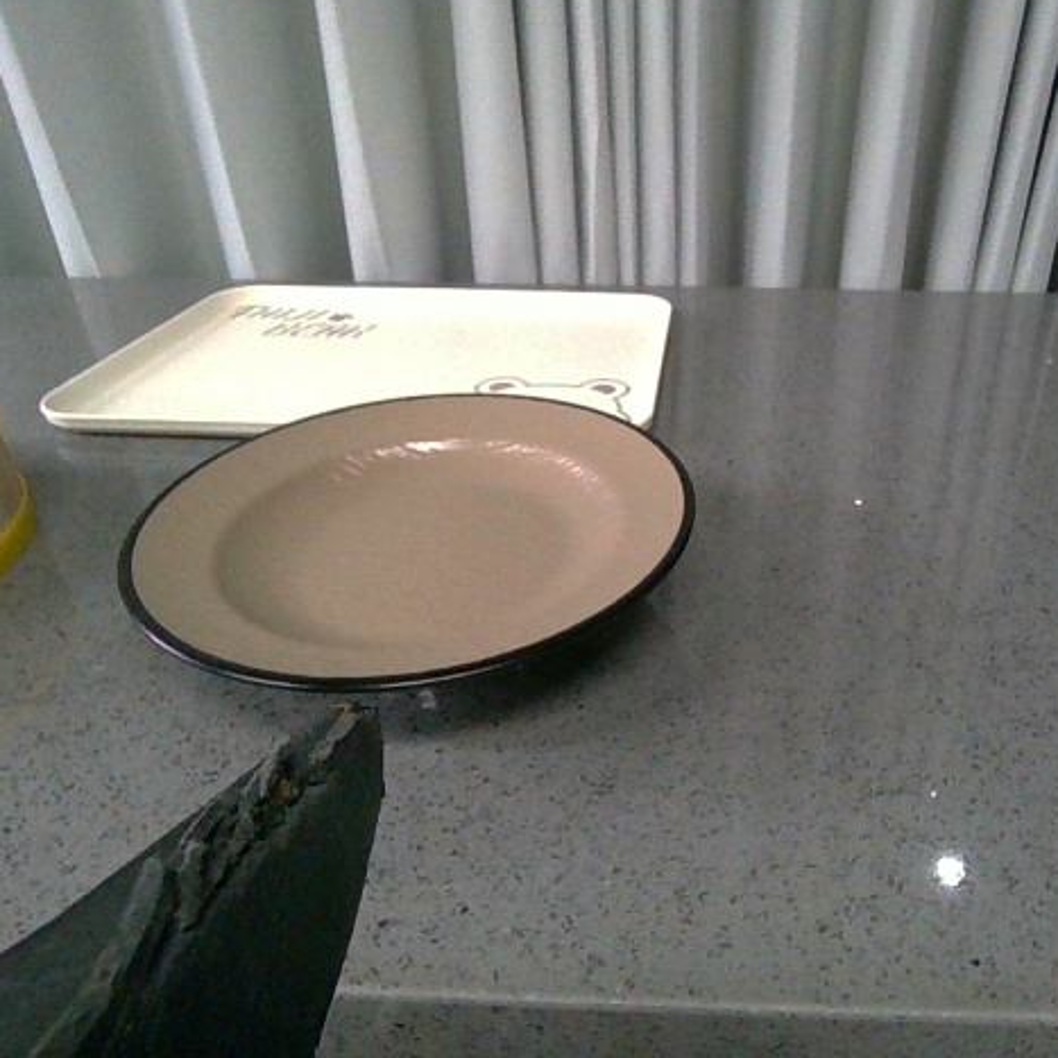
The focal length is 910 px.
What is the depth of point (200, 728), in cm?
32.6
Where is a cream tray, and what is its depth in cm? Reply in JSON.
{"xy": [266, 368], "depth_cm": 63.1}
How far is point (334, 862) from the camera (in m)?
0.088
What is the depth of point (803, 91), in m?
0.730
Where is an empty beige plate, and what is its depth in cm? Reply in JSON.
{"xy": [223, 626], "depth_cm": 31.4}
